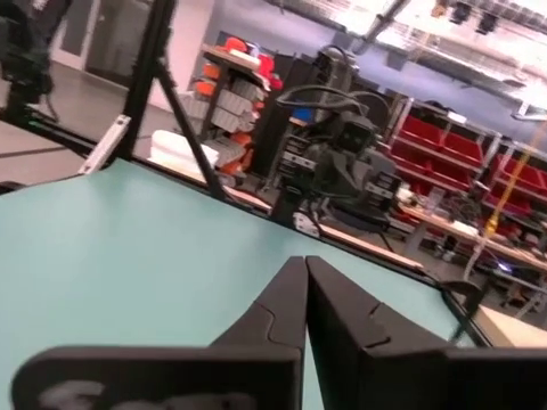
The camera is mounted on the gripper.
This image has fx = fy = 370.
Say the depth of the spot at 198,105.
2.77 m from the camera.
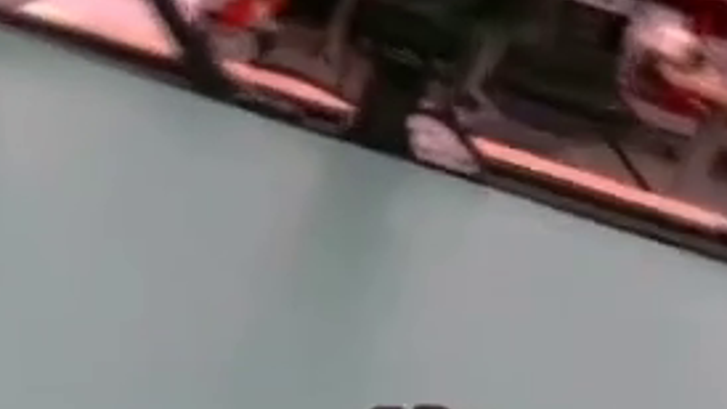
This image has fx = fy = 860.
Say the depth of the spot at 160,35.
0.79 m from the camera.
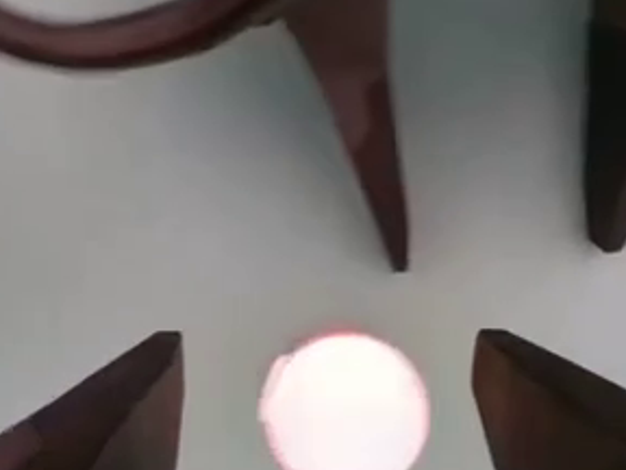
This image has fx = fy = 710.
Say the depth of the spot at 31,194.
0.18 m from the camera.
